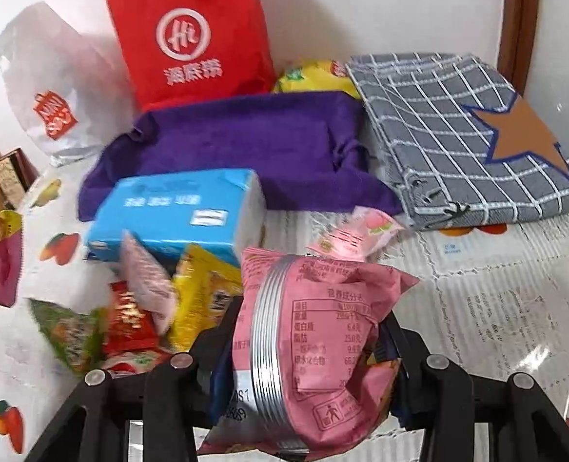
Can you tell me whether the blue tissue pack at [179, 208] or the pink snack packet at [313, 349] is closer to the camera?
The pink snack packet.
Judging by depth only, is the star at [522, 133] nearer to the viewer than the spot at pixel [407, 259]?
No.
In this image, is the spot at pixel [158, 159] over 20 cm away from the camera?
Yes.
